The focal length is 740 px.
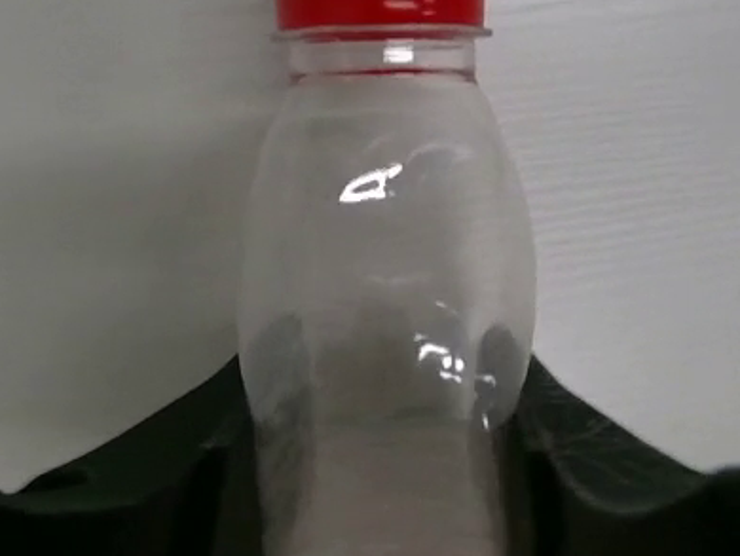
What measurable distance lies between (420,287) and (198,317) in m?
0.08

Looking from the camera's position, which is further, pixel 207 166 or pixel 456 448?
pixel 207 166

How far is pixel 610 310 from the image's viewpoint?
0.533ft

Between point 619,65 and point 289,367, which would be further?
point 619,65

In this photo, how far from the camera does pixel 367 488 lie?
3.78 inches

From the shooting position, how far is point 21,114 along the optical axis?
143 millimetres

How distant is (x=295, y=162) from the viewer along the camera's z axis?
0.10 metres

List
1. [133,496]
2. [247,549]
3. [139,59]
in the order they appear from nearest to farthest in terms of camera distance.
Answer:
[133,496], [247,549], [139,59]

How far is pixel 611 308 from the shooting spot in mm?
162

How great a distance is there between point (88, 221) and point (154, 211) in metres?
0.01

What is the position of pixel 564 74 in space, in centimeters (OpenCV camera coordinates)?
(4.0, -4.2, 14.9)

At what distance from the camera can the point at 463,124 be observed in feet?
0.31

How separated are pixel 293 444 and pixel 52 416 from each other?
3.25 inches

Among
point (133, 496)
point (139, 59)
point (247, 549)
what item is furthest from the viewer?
point (139, 59)

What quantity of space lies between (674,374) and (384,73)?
112 millimetres

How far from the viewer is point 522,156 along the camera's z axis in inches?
6.00

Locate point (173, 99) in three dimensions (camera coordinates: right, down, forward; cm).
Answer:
(-3.8, -3.4, 14.5)

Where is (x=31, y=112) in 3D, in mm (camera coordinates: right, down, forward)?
(-64, -31, 144)

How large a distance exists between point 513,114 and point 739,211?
0.186ft

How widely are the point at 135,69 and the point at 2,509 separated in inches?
4.51

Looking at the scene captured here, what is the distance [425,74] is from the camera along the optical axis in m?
0.10

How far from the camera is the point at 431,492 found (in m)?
0.10

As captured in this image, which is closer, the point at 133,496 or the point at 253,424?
the point at 133,496
